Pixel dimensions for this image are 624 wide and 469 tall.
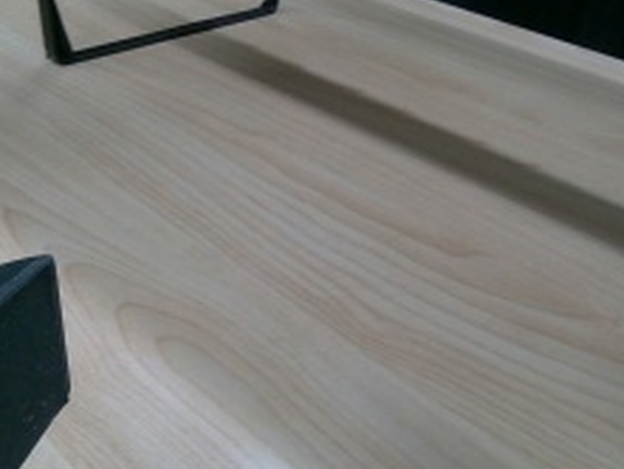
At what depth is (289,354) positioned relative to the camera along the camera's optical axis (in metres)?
0.20

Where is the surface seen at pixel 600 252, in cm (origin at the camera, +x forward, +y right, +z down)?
(27.4, 12.8, 0.8)

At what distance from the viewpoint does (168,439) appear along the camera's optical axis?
0.17 m

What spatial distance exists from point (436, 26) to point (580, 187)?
0.24 metres

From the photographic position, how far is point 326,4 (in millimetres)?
531

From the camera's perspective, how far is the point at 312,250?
0.25 m

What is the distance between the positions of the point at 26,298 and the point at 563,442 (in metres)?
0.17

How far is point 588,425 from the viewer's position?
19.4cm

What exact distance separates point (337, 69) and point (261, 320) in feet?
0.80

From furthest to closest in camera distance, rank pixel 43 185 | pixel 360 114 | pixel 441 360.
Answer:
pixel 360 114
pixel 43 185
pixel 441 360

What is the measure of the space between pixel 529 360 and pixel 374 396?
61mm

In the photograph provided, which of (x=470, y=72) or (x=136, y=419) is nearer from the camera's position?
(x=136, y=419)

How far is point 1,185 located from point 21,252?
0.05m

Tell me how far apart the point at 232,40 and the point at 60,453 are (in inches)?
13.05

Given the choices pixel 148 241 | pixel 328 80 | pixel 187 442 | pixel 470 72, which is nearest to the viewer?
pixel 187 442

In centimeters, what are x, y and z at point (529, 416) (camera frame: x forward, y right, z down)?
(19.4, 6.9, 5.8)

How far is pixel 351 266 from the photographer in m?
0.24

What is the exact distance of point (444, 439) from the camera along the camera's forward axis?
0.18 metres

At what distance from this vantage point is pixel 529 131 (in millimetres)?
367

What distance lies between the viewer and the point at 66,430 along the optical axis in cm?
17.1

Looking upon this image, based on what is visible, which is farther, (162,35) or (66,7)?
(66,7)

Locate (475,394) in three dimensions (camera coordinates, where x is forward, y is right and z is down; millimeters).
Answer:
(199, 53, 52)

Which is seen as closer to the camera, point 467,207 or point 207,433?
point 207,433
